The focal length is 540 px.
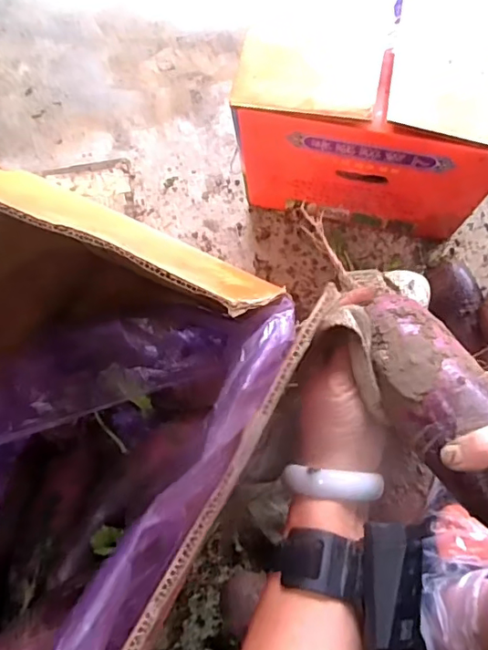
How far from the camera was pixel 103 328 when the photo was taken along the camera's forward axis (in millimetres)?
618

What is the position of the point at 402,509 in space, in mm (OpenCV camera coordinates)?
(176, 200, 606)

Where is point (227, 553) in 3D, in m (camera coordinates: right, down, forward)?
(-0.017, 0.265, 0.667)

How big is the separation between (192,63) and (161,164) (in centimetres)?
17.2

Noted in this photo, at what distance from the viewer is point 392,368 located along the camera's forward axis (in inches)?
14.54

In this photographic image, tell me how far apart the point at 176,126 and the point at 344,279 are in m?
0.464

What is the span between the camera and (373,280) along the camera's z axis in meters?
0.436

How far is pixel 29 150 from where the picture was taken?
0.783 meters

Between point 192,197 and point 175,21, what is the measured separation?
0.975 feet

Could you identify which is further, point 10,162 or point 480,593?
point 10,162

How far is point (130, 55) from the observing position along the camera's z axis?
80.3 cm

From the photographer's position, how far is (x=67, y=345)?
1.924 feet

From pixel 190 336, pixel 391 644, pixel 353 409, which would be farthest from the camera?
pixel 190 336

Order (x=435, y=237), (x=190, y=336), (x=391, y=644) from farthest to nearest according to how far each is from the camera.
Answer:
(x=435, y=237) > (x=190, y=336) > (x=391, y=644)

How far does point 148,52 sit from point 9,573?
706 millimetres

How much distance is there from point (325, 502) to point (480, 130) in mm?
358

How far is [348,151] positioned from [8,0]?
66.1 cm

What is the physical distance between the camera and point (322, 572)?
35.5 centimetres

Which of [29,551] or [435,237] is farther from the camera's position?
[435,237]

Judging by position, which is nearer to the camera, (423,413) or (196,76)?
(423,413)

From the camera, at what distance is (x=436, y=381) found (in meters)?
0.355

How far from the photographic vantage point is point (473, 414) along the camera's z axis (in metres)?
0.343

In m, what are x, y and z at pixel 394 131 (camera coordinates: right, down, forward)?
(0.144, -0.185, 0.493)
